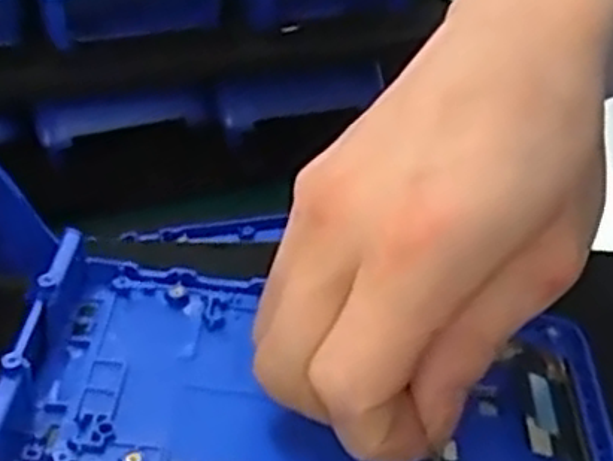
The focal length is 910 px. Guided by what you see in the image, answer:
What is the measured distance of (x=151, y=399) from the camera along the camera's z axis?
0.257m

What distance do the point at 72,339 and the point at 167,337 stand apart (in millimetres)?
27

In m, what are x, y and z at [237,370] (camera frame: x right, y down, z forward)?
(-0.019, 0.040, 0.269)

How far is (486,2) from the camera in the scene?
27.1 centimetres

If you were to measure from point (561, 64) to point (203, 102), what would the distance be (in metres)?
0.217

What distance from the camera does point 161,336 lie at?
277 millimetres

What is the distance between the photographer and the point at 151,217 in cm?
44.4

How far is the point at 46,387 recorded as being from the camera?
0.850 ft

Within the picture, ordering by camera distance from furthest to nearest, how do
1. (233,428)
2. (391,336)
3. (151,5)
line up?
(151,5) → (233,428) → (391,336)

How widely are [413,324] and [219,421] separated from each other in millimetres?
70

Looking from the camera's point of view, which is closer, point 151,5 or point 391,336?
point 391,336

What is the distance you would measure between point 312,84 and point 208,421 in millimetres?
205

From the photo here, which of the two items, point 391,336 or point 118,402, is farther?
point 118,402

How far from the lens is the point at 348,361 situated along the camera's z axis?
22.0 centimetres

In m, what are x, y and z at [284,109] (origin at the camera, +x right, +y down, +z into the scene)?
(-0.010, -0.057, 0.425)

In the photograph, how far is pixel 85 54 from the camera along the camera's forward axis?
16.25 inches

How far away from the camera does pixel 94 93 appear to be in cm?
40.8

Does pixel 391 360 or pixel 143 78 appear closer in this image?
pixel 391 360

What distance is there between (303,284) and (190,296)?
0.064 meters

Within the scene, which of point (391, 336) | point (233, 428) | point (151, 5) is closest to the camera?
point (391, 336)

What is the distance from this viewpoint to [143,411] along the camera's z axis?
0.831ft

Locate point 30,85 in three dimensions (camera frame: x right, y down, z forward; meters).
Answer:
(-0.121, -0.064, 0.405)

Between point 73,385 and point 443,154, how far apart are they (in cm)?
12.0
